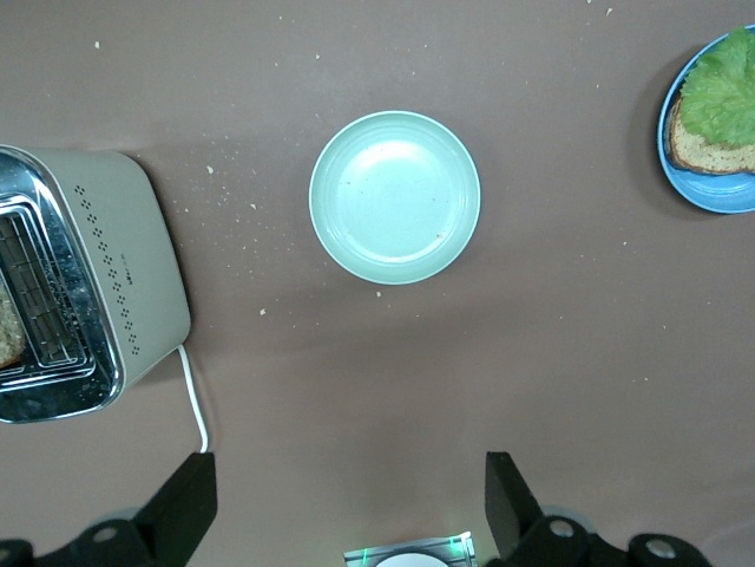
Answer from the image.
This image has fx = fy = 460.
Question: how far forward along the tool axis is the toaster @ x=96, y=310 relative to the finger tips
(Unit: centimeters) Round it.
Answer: 24 centimeters in the pointing direction.

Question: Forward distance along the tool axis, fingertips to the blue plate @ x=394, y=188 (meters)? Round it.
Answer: 0.39 meters more.

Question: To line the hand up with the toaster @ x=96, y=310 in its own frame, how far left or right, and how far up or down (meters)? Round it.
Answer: You'd move 0.24 meters to the left and 0.02 meters up.

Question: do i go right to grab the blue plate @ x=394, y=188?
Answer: Yes

